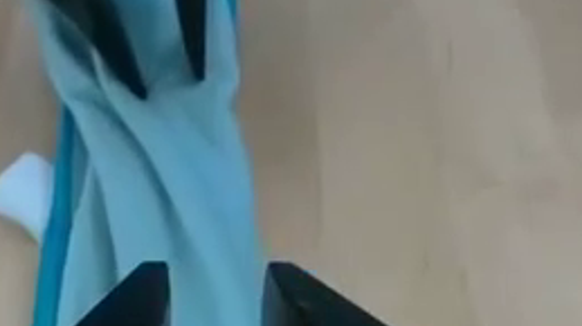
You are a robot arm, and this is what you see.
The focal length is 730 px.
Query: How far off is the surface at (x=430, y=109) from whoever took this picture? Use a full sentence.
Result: From the lens, the surface at (x=430, y=109) is about 12.1 inches away.
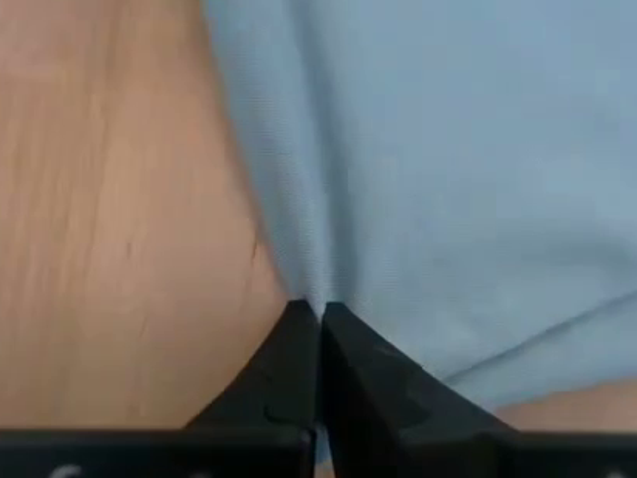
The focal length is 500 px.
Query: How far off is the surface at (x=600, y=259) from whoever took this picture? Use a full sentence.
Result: From the lens, the surface at (x=600, y=259) is about 5.1 inches away.
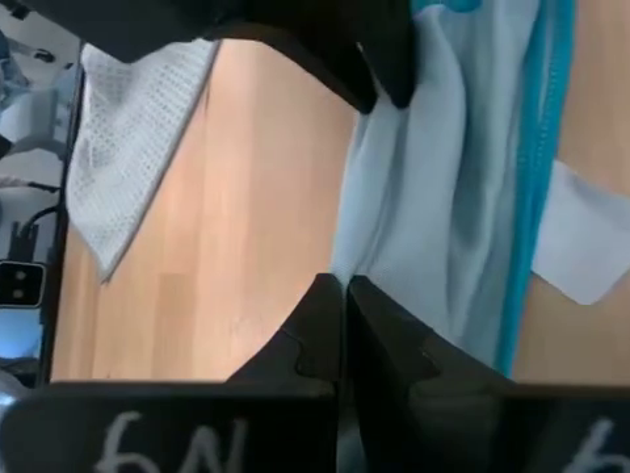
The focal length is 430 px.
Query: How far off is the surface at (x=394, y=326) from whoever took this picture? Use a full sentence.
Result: From the lens, the surface at (x=394, y=326) is about 3.1 inches away.
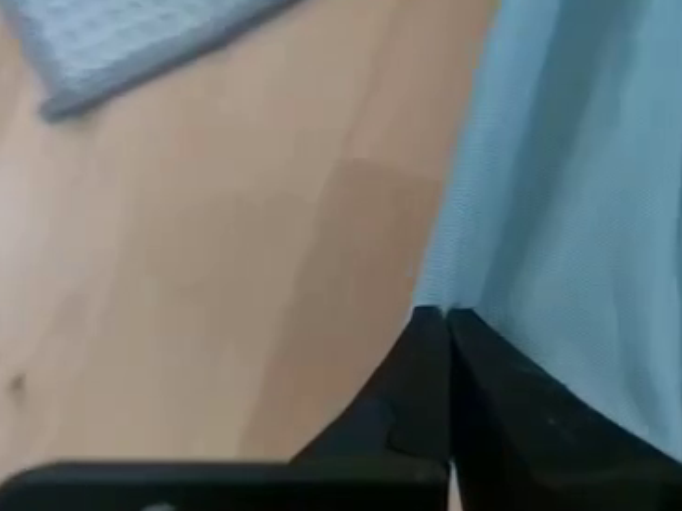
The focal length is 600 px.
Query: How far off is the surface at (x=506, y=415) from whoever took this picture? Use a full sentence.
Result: From the lens, the surface at (x=506, y=415) is about 2.7 inches away.
